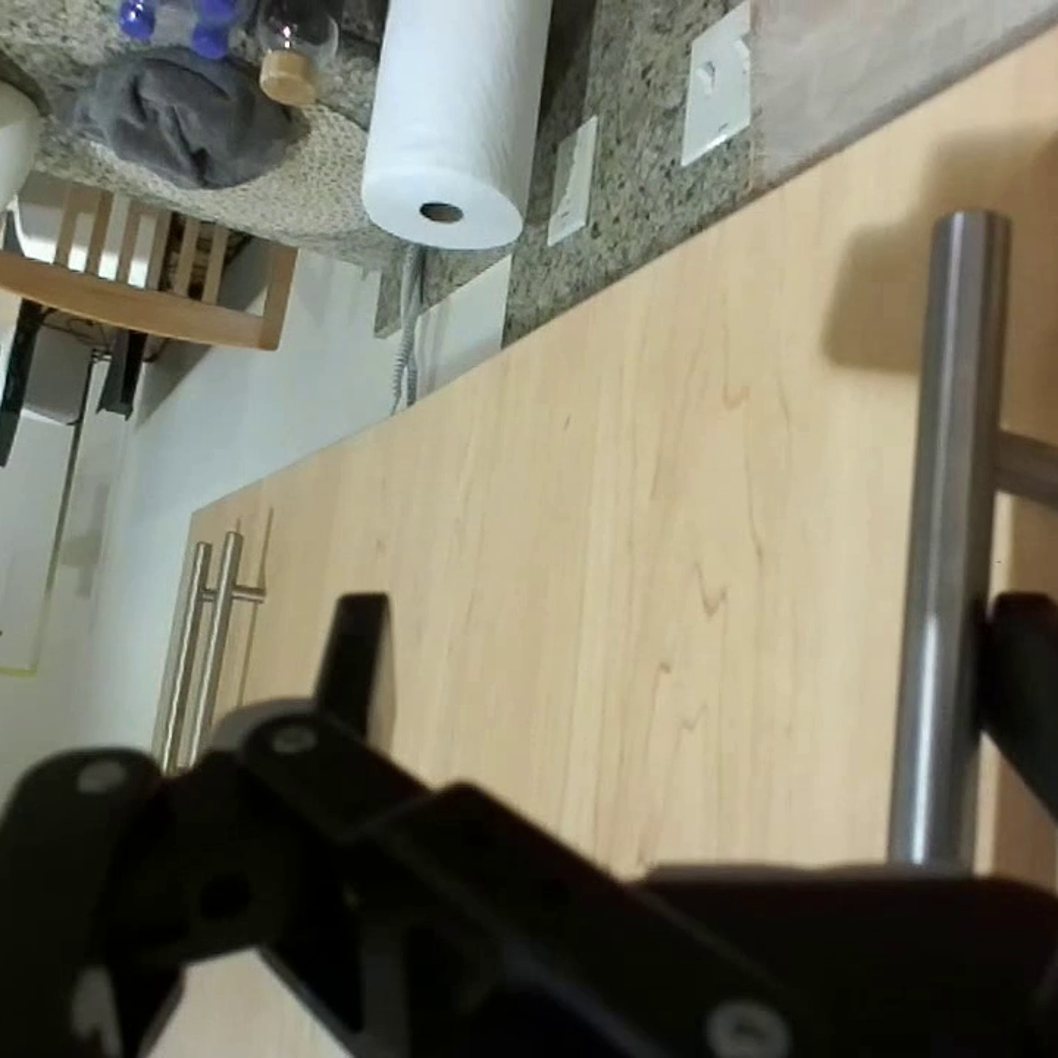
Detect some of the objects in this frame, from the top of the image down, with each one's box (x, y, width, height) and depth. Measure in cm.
white paper towel roll: [363, 0, 188, 250], 94.3 cm
white outlet plate: [680, 0, 71, 166], 87.0 cm
gray cloth: [69, 47, 228, 143], 111.0 cm
white outlet plate: [547, 115, 51, 130], 109.9 cm
wooden cabinet door: [154, 485, 113, 275], 82.8 cm

